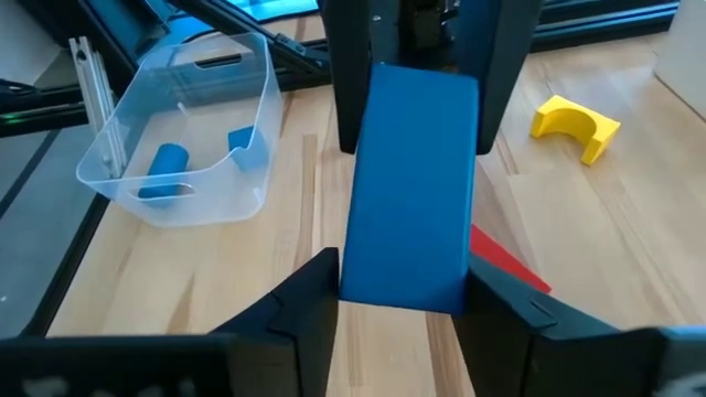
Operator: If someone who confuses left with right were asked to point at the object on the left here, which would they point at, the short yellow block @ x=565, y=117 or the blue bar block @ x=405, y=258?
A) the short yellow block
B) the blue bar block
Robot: A) the short yellow block
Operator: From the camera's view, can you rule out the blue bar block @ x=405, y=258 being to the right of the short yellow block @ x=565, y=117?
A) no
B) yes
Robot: B) yes
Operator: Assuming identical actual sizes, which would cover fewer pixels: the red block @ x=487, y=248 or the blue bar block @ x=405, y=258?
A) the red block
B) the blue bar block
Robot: A) the red block
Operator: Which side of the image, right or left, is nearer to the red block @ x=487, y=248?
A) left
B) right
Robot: B) right
